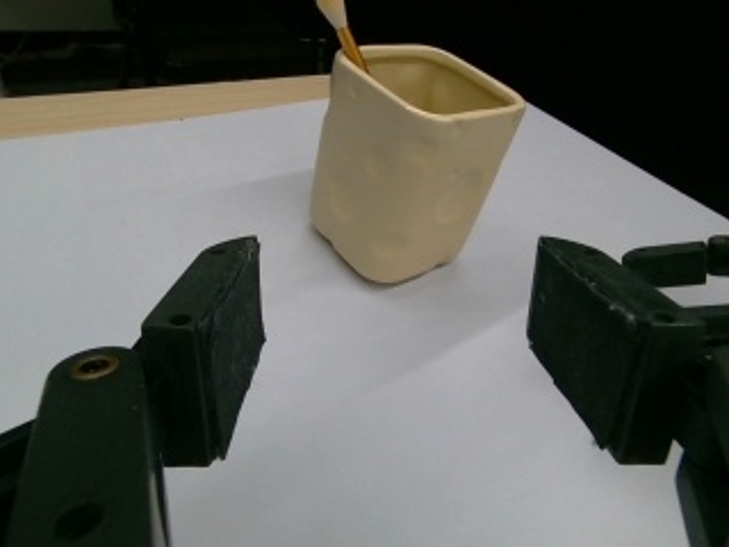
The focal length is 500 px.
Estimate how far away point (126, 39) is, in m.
1.133
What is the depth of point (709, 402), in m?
0.066
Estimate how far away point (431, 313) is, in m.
0.285
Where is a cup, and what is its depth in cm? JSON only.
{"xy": [422, 117], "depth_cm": 21.9}
